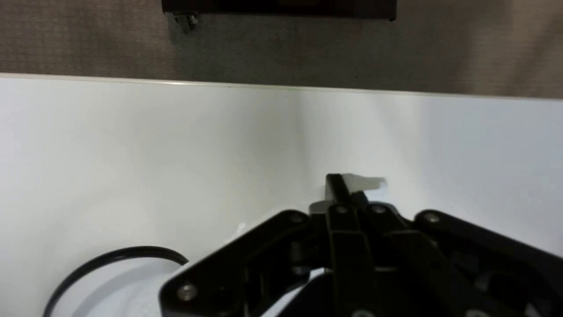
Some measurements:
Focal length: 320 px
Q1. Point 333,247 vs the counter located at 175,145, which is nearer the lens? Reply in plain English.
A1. Of the counter located at 175,145 and point 333,247, the one nearer the lens is point 333,247.

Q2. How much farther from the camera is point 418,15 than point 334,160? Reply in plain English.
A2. The depth of point 418,15 minus the depth of point 334,160 comes out to 76.2 cm.

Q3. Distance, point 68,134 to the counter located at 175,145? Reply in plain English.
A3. The actual distance between point 68,134 and the counter located at 175,145 is close to 6.3 cm.

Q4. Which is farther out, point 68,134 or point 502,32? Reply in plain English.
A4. Comparing point 68,134 with point 502,32, the object at greater depth is point 502,32.

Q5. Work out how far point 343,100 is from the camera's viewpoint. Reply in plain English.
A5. Point 343,100 appears at a camera distance of 23.0 cm.

